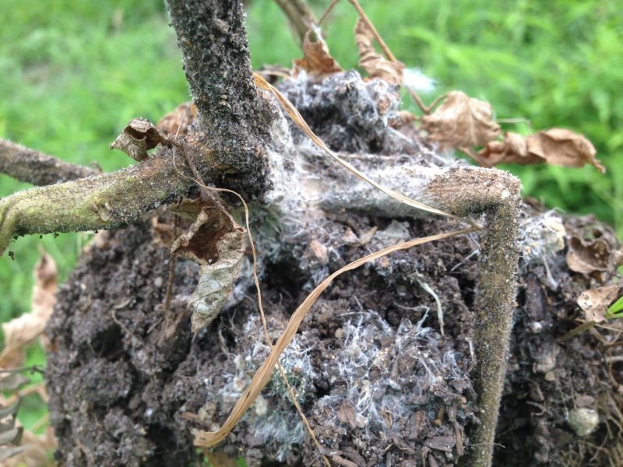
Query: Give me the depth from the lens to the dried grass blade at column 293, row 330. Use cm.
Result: around 23.8 centimeters
